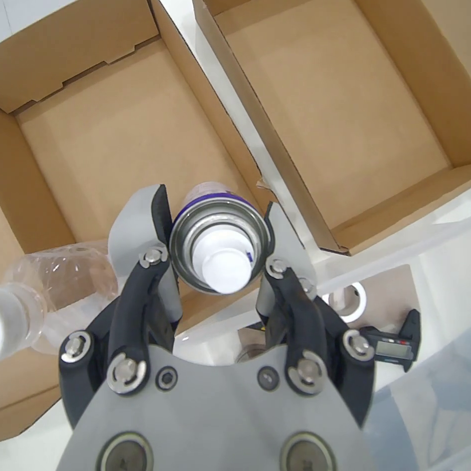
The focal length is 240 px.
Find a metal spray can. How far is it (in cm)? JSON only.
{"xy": [219, 241], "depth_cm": 9.6}
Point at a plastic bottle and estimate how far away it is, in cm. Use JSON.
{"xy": [50, 294], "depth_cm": 11.5}
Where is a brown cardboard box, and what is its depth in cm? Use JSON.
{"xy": [388, 78], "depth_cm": 28.8}
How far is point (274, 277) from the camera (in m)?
0.092
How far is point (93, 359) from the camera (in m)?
0.069
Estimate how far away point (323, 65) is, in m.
0.286
